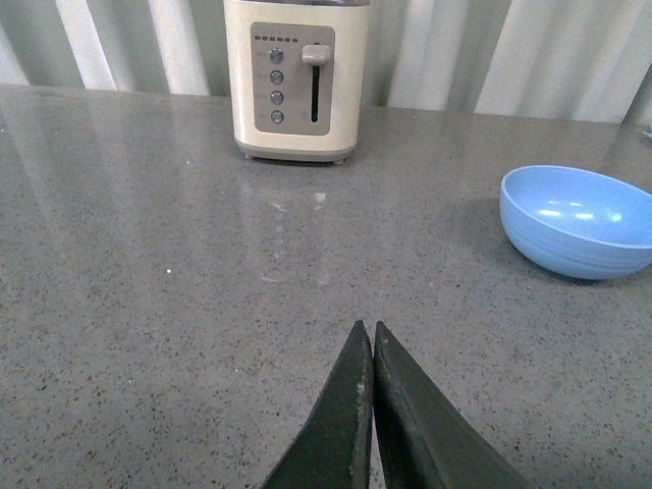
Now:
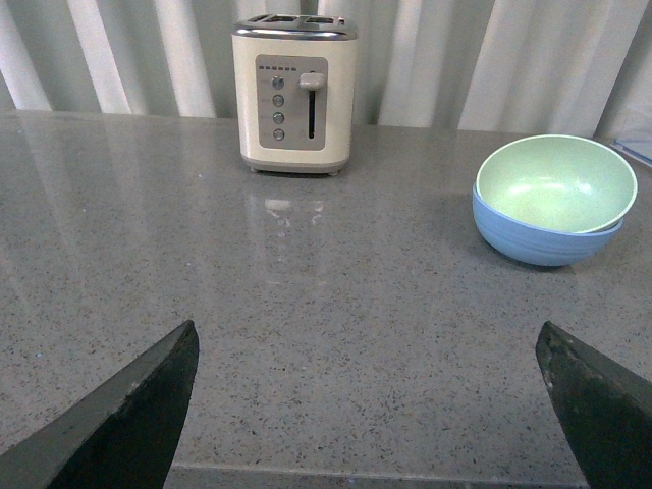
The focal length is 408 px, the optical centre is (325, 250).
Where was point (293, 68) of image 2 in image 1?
[295, 39]
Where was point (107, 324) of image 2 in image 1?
[64, 349]
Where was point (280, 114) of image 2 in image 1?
[279, 93]
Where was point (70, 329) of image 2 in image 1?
[18, 356]
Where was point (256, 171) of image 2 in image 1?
[251, 158]
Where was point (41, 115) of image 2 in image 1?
[15, 90]
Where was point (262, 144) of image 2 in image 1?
[258, 127]
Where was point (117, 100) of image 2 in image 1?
[101, 74]
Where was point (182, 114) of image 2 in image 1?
[173, 91]
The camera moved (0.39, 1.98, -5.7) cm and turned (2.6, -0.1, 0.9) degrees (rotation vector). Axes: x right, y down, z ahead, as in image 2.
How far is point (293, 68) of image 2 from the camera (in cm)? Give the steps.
In image 1: (295, 39)
Lens distortion: small
With the camera's turn undone = (295, 39) rotated by (-2.6, 0.1, -0.9) degrees = (293, 62)
Parallax in y = 62 - 68 = -6 px, too small to triangulate
Depth ~ 46.0 cm
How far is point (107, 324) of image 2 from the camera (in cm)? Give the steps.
In image 1: (64, 349)
Lens distortion: small
With the camera's turn undone = (64, 349) rotated by (-2.6, 0.1, -0.9) degrees = (64, 373)
Parallax in y = 373 - 324 = 49 px
Pixels from centre = 373 - 250 = 123 px
Depth = (focal length * move down - pixels from centre * move ahead) / parallax = (408 * 1.98 - 123 * (-5.7)) / 49 = (807.84 - (-701.1)) / 49 = 1508.94 / 49 = 30.8 cm
